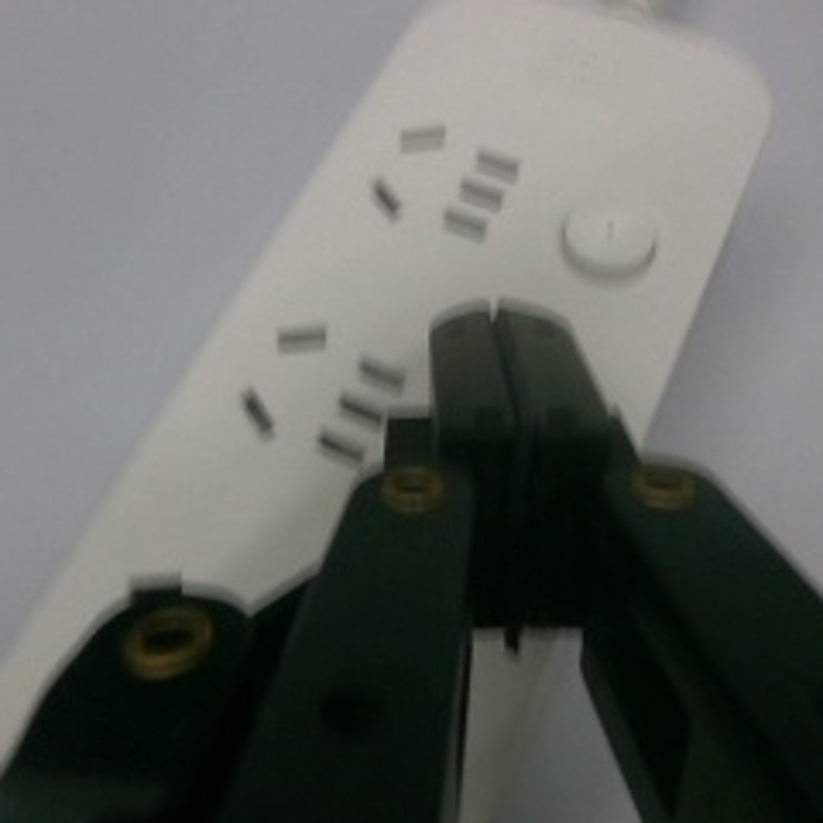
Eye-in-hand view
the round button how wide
around 1.4 cm
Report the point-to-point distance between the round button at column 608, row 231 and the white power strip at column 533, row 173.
around 1.8 cm
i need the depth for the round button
around 11.7 cm
